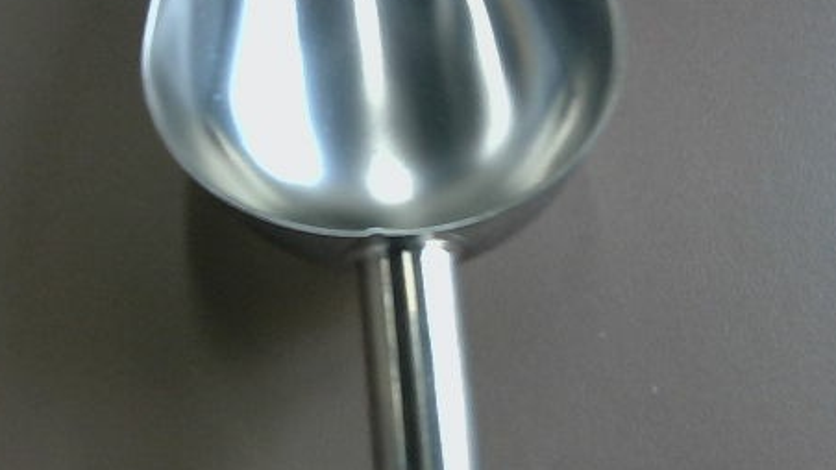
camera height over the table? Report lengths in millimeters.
Approx. 195 mm.
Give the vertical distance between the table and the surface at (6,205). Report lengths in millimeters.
Approx. 0 mm.
